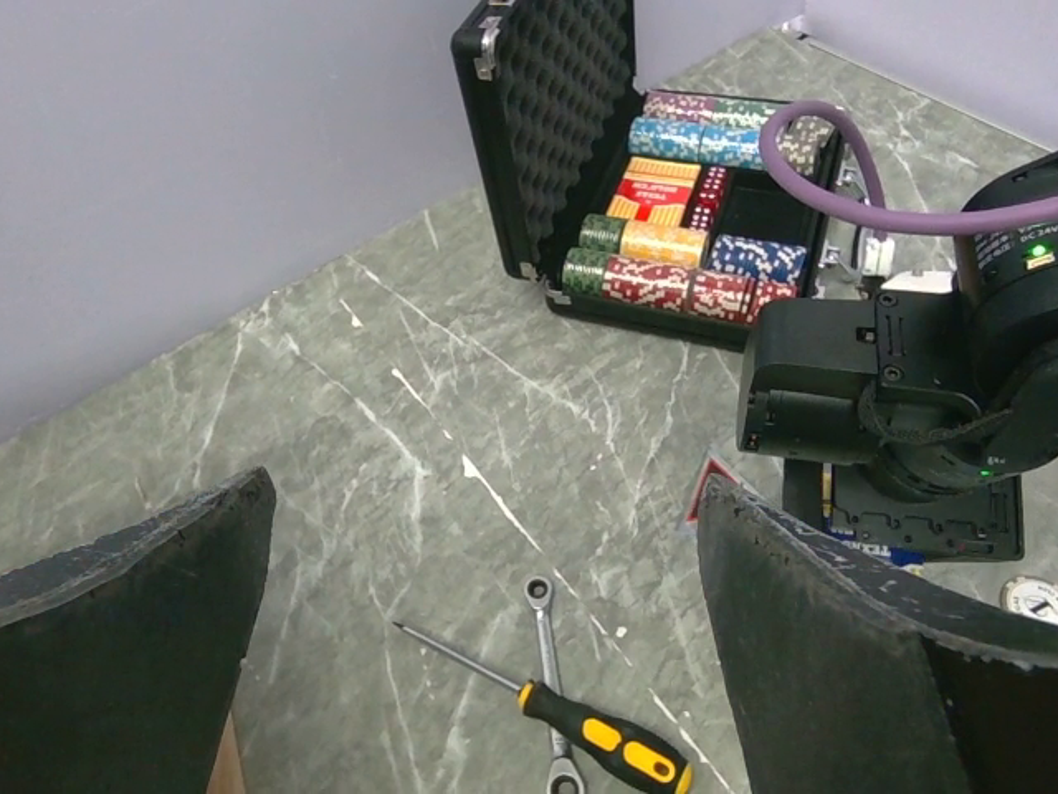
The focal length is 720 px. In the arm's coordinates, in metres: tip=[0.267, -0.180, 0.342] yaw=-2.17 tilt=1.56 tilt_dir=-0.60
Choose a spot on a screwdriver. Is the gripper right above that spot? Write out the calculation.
Screwdriver: pixel (630, 751)
Spot straight below the gripper: (578, 789)
Offset right in the picture: about 0.031 m
Offset up in the picture: about 0.013 m
Picture right, in the arm's axes = (cos(yaw), sin(yaw)) = (cos(-2.17), sin(-2.17)) = (-0.564, -0.826)
Picture up, in the arm's axes = (-sin(yaw), cos(yaw)) = (0.826, -0.564)
Move = offset right * picture right + offset up * picture up = 0.031 * (-0.564, -0.826) + 0.013 * (0.826, -0.564) = (-0.007, -0.033) m
Target = tip + move = (0.267, -0.180) + (-0.007, -0.033) = (0.260, -0.213) m
Distance to move = sqrt((-0.007)^2 + (-0.033)^2) = 0.034 m
Lined up (within 0.02 m)? 0.034 >= 0.02, so no
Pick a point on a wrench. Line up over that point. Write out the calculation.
Wrench: pixel (538, 591)
Spot straight below the gripper: (578, 789)
Offset right in the picture: about -0.020 m
Offset up in the picture: about 0.118 m
Picture right, in the arm's axes = (cos(yaw), sin(yaw)) = (cos(-2.17), sin(-2.17)) = (-0.564, -0.826)
Picture up, in the arm's axes = (-sin(yaw), cos(yaw)) = (0.826, -0.564)
Move = offset right * picture right + offset up * picture up = -0.020 * (-0.564, -0.826) + 0.118 * (0.826, -0.564) = (0.109, -0.050) m
Target = tip + move = (0.267, -0.180) + (0.109, -0.050) = (0.376, -0.230) m
Distance to move = sqrt(0.109^2 + (-0.050)^2) = 0.120 m
Lined up to begin with (within 0.02 m)? 0.120 >= 0.02, so no
